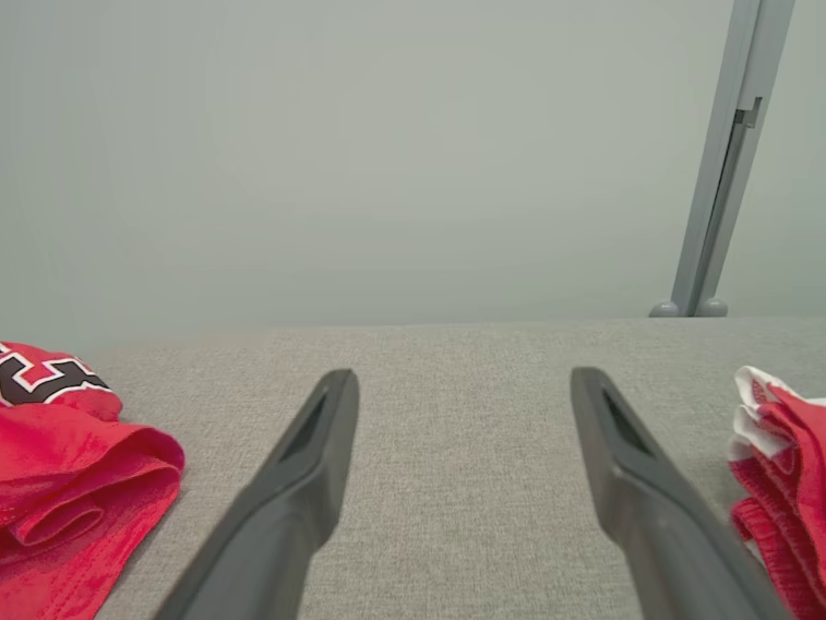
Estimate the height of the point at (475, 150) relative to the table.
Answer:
3.6 inches
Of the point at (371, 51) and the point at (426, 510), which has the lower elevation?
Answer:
The point at (426, 510)
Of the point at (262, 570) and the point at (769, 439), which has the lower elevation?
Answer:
The point at (769, 439)
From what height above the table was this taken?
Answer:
7.5 inches
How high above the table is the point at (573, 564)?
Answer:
0.0 inches
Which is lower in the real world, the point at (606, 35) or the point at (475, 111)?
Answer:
The point at (475, 111)
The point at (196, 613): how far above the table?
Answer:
5.4 inches
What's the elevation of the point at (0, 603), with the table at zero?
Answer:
0.6 inches
